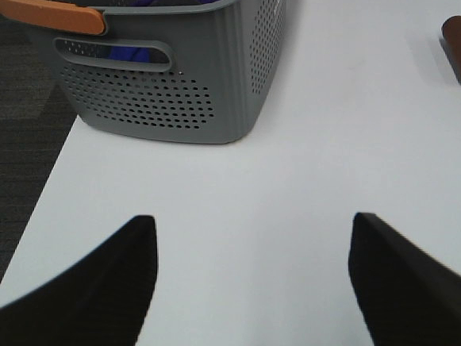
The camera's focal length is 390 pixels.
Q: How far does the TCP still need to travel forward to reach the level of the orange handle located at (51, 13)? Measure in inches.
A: ~10.3 inches
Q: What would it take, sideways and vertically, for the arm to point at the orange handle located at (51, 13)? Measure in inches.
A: 6.7 inches left and 2.1 inches up
